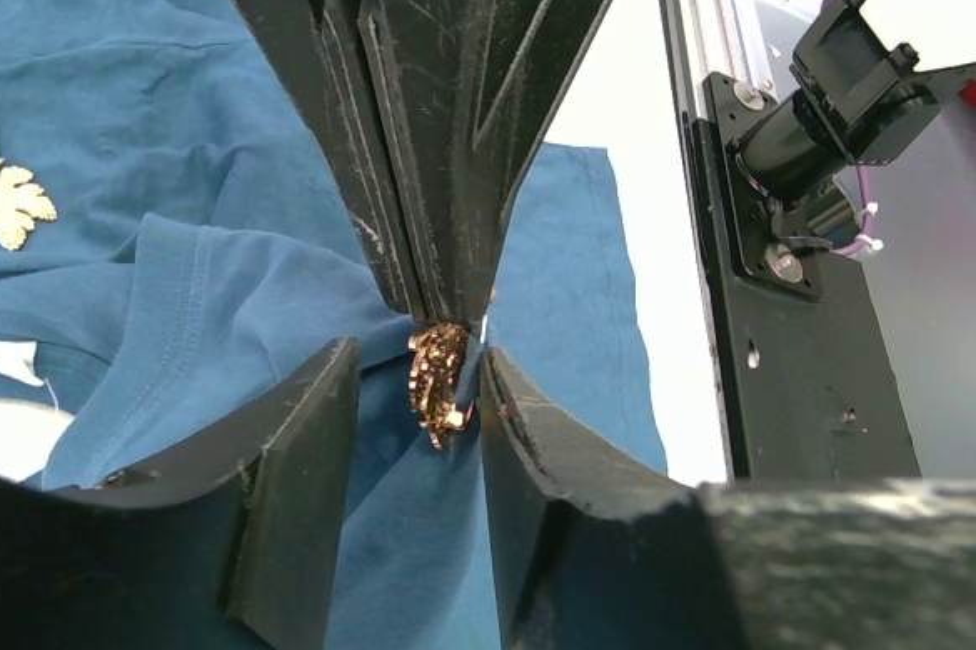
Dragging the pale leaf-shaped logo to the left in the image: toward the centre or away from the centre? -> Away from the centre.
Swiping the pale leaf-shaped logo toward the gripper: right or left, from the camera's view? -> Right.
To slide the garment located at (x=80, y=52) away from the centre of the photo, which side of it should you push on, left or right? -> Right.
